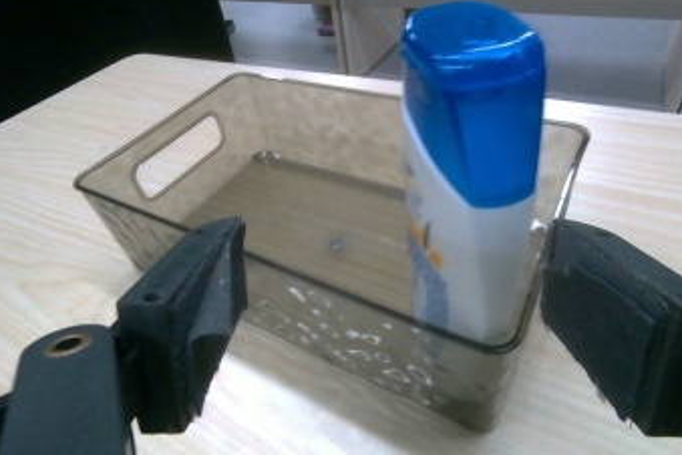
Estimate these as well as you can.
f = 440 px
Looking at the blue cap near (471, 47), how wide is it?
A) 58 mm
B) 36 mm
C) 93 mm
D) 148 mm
B)
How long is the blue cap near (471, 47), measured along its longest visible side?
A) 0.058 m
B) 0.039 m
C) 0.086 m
A)
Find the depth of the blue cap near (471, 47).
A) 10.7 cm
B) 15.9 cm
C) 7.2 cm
A)
